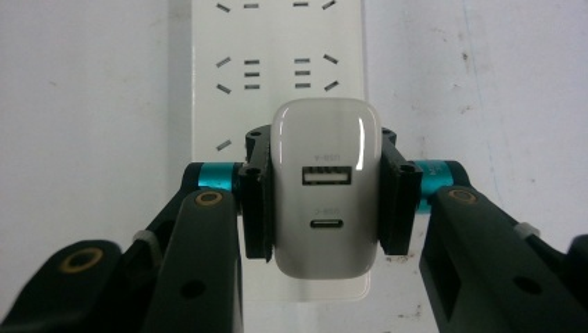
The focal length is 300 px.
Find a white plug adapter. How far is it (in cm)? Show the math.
Location: (325, 128)
Edges: (325, 99), (325, 278)
Apparent size = 278 - 99 = 179 px
Actual size ≈ 5.8 cm
Depth = focal length × actual size / apparent size = 300 × 5.8 / 179 = 9.7 cm
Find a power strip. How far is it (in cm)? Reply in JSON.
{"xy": [278, 49], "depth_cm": 15.1}
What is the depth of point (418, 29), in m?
0.181
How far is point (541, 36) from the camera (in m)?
0.180
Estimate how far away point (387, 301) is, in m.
0.174
